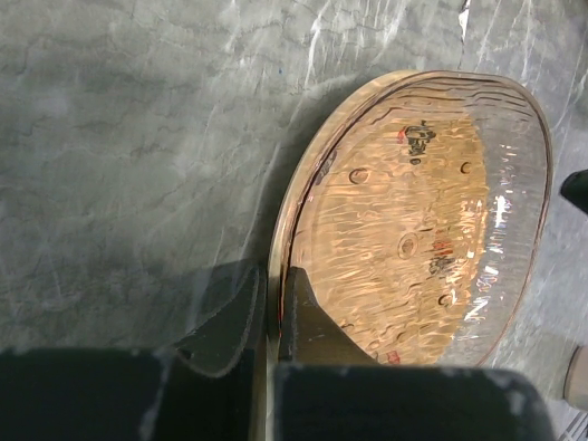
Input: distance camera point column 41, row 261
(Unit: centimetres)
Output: 10.7
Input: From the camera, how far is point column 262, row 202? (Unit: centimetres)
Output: 15.2
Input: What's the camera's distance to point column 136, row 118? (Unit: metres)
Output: 0.117
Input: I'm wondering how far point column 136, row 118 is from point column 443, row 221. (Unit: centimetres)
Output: 15.1
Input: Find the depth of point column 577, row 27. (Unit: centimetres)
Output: 35.0
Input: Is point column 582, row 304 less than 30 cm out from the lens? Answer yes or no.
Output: No
